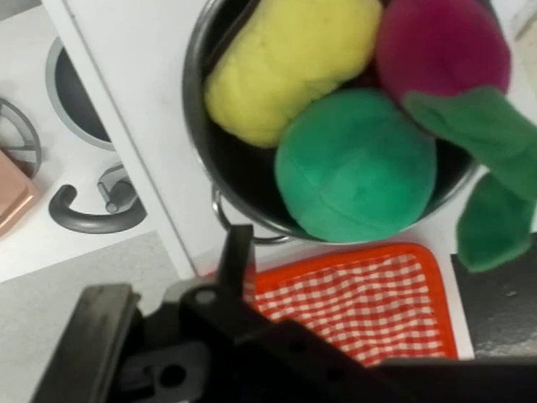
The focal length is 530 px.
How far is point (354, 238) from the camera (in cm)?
19.8
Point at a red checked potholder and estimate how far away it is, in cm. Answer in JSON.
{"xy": [350, 303], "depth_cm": 28.6}
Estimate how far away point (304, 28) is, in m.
0.185
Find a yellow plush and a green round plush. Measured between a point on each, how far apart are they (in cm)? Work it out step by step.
Yellow plush: pixel (306, 42), depth ≈ 18.8 cm
Green round plush: pixel (356, 165), depth ≈ 18.2 cm
Difference across the image ≈ 4.7 cm
Depth difference = 18.8 - 18.2 = 0.6 cm
Total distance = sqrt(difference across the image^2 + depth difference^2) = sqrt(4.7^2 + 0.6^2) = 4.7 cm
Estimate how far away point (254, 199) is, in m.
0.221
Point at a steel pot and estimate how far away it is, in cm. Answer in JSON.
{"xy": [196, 71], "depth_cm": 20.1}
